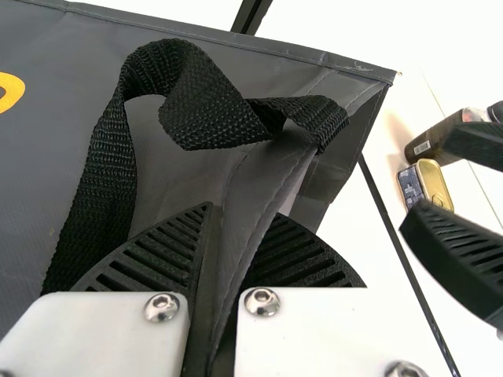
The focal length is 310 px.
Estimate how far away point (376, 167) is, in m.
0.53
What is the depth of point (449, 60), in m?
0.64
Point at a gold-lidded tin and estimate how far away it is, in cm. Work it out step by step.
Pixel: (421, 181)
Edges: (402, 196), (444, 182)
Apparent span = √((444 − 402)² + (196 − 182)²) = 44 px
Real span ≈ 7.0 cm
Depth = focal length × real span / apparent span = 310 × 7.0 / 44 = 49.3 cm
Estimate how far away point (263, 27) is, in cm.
42.2
